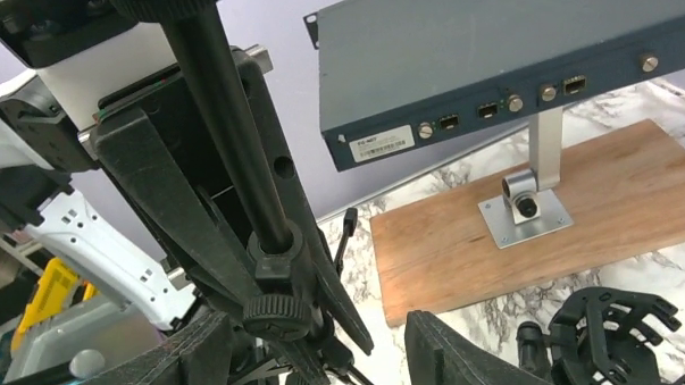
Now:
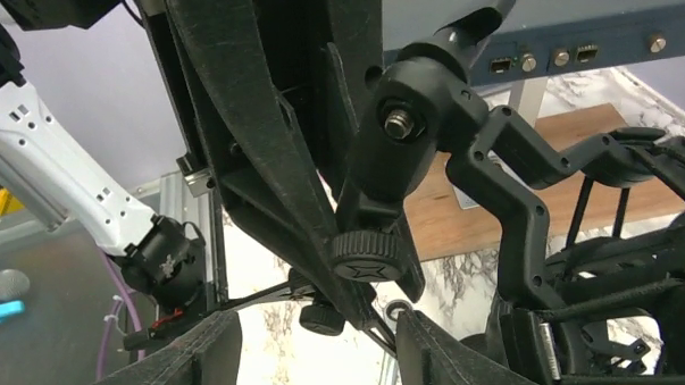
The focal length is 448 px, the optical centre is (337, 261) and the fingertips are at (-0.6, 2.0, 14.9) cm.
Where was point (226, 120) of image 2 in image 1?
[161, 225]
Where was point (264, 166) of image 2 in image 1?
[199, 256]
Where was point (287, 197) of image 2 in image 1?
[223, 278]
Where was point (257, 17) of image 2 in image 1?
[177, 142]
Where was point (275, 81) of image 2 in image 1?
[205, 186]
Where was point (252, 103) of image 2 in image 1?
[179, 209]
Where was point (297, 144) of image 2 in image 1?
[224, 234]
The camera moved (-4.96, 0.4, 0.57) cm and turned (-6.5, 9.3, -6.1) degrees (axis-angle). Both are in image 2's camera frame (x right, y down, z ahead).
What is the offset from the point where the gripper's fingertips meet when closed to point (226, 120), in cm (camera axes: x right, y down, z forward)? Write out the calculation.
Match in image 1: (161, 225)
Lens distortion: small
Corrected for the turn = (161, 225) rotated by (6.5, -9.3, 6.1) degrees = (74, 143)
Parallax in x = 74 - 226 = -152 px
Pixels from centre = 74 - 337 = -263 px
Depth = (focal length * move right - pixels from centre * move ahead) / parallax = (448 * (-4.96) - (-263) * 0.57) / (-152) = (-2222.08 - (-149.91)) / (-152) = -2072.17 / (-152) = 13.6 cm
Right of the camera = (x - centre x) * depth / focal length = (226 - 337) * 13.6 / 448 = -3.4 cm
Down from the camera = (y - centre y) * depth / focal length = (120 - 261) * 13.6 / 448 = -4.3 cm
Offset = (right, down, depth) - fingertips = (-3.4, -4.3, 13.6) - (-0.6, 2.0, 14.9) = (-2.8, -6.3, -1.3) cm
Is that point where the fingertips would close? no
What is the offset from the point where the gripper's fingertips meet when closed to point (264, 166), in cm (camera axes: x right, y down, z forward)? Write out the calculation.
Match in image 1: (199, 256)
Lens distortion: small
Corrected for the turn = (199, 256) rotated by (6.5, -9.3, 6.1) degrees = (117, 183)
Parallax in x = 117 - 264 = -147 px
Pixels from centre = 117 - 337 = -220 px
Depth = (focal length * move right - pixels from centre * move ahead) / parallax = (448 * (-4.96) - (-220) * 0.57) / (-147) = (-2222.08 - (-125.4)) / (-147) = -2096.68 / (-147) = 14.3 cm
Right of the camera = (x - centre x) * depth / focal length = (264 - 337) * 14.3 / 448 = -2.3 cm
Down from the camera = (y - centre y) * depth / focal length = (166 - 261) * 14.3 / 448 = -3.0 cm
Offset = (right, down, depth) - fingertips = (-2.3, -3.0, 14.3) - (-0.6, 2.0, 14.9) = (-1.7, -5.0, -0.6) cm
Is that point where the fingertips would close? no
